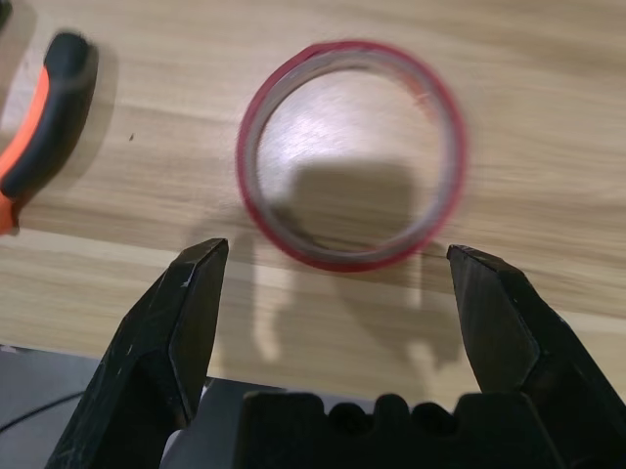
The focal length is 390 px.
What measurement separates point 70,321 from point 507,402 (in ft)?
0.606

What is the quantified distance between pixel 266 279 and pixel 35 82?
0.132 metres

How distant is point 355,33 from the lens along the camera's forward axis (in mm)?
162

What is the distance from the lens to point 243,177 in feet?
0.559

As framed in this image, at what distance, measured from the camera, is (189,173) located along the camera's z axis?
17.1 centimetres

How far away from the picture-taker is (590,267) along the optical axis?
0.174 metres

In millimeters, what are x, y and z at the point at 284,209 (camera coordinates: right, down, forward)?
(-11, -12, 172)

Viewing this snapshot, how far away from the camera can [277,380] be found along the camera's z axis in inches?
7.07

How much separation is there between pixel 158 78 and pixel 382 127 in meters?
0.098

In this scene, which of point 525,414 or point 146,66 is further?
point 146,66

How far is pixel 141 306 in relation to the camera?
0.284 feet

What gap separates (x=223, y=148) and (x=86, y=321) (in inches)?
4.04

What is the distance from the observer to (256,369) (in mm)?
180

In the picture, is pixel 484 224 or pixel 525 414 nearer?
pixel 525 414

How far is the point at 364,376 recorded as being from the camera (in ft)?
0.590

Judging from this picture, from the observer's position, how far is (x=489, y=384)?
0.097 m

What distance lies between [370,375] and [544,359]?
0.111 meters

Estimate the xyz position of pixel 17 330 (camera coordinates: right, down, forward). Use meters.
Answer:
(-0.136, 0.044, 0.180)

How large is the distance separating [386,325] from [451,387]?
0.041 meters

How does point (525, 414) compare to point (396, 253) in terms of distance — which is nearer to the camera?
point (525, 414)

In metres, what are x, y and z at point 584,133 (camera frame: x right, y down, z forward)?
(0.119, -0.044, 0.167)
